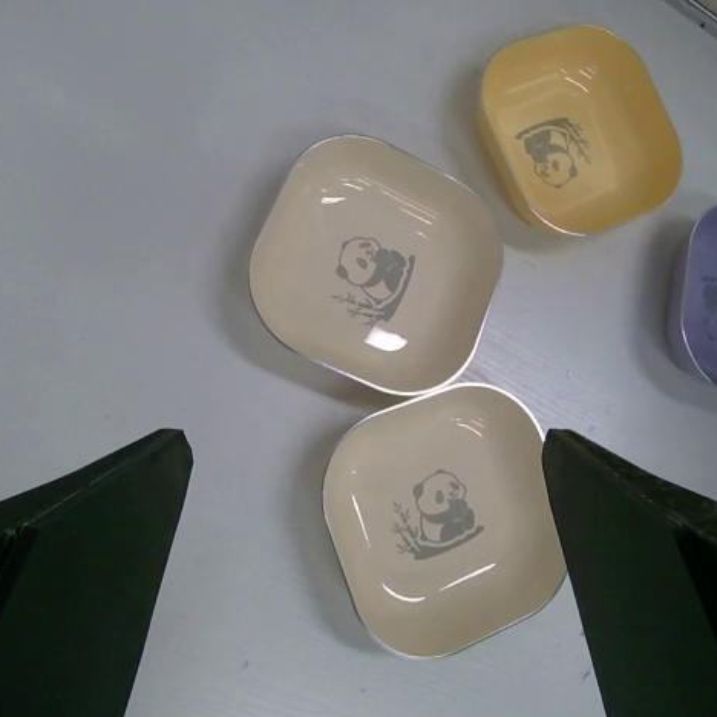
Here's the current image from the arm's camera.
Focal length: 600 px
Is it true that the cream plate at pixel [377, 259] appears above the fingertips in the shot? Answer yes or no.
Yes.
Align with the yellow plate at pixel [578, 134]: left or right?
That's right.
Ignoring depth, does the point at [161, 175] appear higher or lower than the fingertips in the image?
The point at [161, 175] is higher in the image.
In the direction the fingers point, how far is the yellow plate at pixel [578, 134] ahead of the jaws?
Looks like 13.1 in.
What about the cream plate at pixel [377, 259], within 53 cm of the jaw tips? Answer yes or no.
Yes.
